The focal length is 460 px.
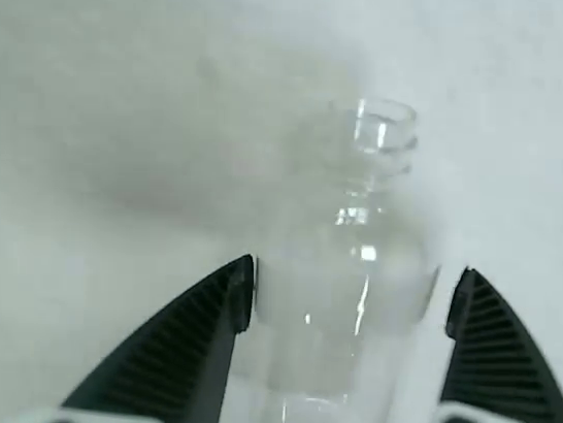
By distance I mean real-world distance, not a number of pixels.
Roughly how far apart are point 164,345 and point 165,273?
7.0 centimetres

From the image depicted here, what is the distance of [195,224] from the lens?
0.514ft

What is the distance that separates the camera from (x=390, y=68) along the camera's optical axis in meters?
0.132

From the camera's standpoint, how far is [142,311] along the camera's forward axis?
172 millimetres

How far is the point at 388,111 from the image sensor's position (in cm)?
13.7

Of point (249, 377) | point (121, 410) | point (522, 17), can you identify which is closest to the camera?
point (121, 410)

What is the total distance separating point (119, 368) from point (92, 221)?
0.265 ft

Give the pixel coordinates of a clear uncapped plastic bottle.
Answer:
(359, 257)

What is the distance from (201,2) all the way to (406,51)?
0.057 meters

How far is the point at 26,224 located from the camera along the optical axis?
16.2 cm

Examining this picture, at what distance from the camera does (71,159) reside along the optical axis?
0.151m

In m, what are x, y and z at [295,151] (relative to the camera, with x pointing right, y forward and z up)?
(0.004, 0.144, 0.019)

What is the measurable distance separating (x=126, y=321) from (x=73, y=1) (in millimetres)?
108

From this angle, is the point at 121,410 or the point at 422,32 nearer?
the point at 121,410

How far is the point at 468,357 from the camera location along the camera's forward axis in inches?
3.61

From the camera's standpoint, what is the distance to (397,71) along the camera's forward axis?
13.2 cm

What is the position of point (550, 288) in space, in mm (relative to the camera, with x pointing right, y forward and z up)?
(90, 155, -26)

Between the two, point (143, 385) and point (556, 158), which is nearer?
point (143, 385)
